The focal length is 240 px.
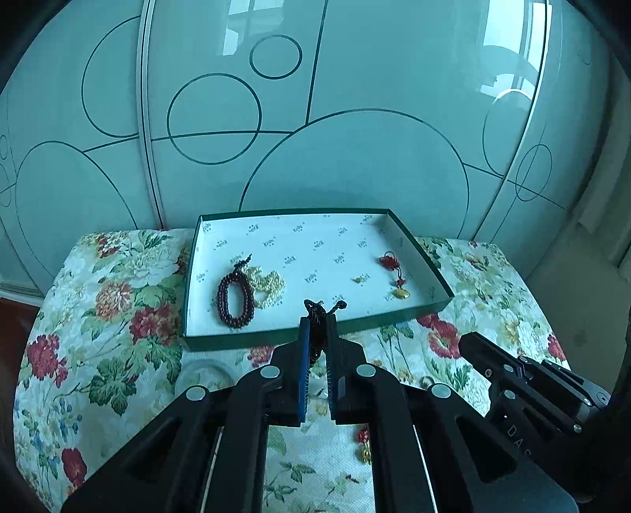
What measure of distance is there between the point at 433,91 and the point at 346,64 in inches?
5.96

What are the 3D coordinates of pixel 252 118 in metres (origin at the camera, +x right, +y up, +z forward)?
(-0.095, 0.212, 0.299)

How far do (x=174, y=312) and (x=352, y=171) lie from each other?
34.2 centimetres

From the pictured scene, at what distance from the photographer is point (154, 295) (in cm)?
25.9

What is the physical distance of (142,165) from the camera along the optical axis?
0.30m

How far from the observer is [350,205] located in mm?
429

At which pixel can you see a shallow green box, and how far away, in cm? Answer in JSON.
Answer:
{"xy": [329, 270], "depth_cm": 34.0}

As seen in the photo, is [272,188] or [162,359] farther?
[272,188]

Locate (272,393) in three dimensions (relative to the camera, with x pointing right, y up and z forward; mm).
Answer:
(-15, -43, 71)

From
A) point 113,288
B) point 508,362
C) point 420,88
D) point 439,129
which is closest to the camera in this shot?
point 508,362

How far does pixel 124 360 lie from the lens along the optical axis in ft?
0.62

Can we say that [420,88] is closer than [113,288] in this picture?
No

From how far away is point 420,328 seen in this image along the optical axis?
28.9 cm

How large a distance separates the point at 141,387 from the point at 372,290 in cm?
31.1

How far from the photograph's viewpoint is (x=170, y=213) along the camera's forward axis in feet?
1.25

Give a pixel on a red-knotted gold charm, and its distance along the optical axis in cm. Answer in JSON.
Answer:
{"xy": [397, 276], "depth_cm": 35.0}

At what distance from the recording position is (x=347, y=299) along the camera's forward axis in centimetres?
30.7

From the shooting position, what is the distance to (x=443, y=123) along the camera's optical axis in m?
0.33

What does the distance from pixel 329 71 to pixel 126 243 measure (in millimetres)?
419
